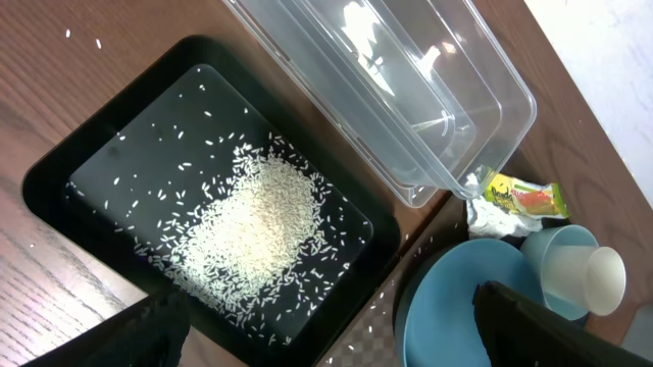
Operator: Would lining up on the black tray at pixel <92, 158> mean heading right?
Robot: No.
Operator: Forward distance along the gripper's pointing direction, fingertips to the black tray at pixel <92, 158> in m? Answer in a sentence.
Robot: Projected onto the approach axis, the distance from the fingertips to the black tray at pixel <92, 158> comes to 0.181 meters.
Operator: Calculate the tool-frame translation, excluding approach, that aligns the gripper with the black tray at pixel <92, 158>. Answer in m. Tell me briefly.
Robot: You'd move 0.195 meters left and 0.028 meters down.
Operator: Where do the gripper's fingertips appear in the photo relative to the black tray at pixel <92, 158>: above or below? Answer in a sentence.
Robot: In the photo, the gripper's fingertips are below the black tray at pixel <92, 158>.
